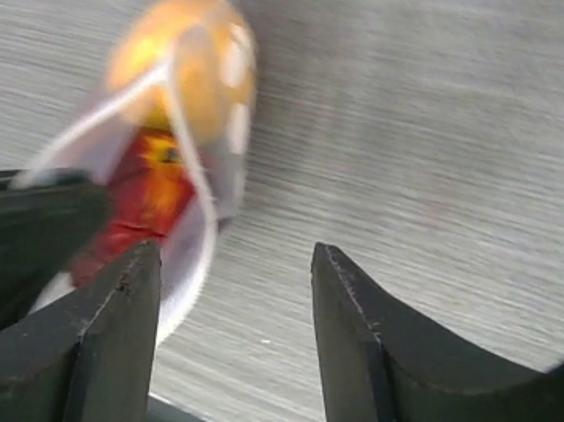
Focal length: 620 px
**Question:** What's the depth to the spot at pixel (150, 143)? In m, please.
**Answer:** 0.203 metres

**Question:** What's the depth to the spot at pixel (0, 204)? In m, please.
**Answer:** 0.146 metres

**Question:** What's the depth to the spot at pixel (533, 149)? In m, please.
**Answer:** 0.248 metres

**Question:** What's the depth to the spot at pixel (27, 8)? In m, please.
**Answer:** 0.318 metres

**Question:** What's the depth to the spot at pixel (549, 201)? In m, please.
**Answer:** 0.250 metres

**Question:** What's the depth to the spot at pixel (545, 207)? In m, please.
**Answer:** 0.251 metres

